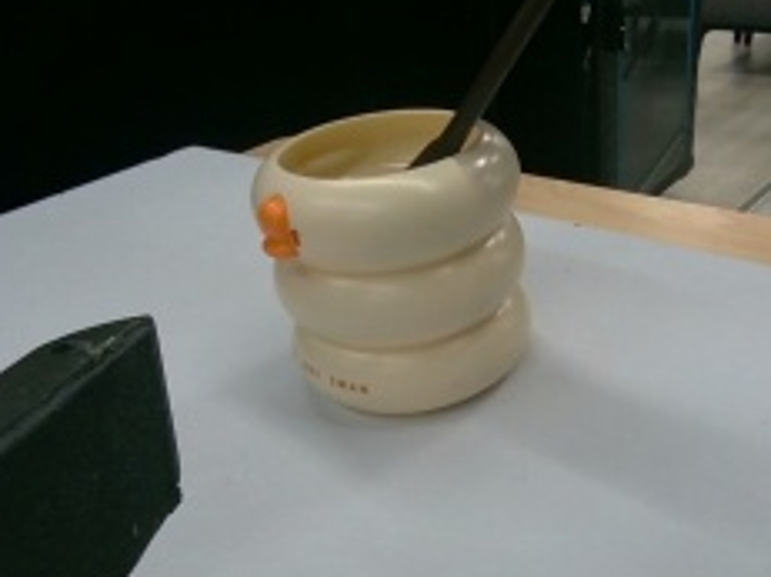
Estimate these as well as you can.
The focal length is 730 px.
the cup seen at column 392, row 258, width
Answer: 95 millimeters
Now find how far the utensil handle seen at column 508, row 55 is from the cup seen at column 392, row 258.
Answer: 78 millimeters
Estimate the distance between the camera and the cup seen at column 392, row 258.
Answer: 252 millimeters
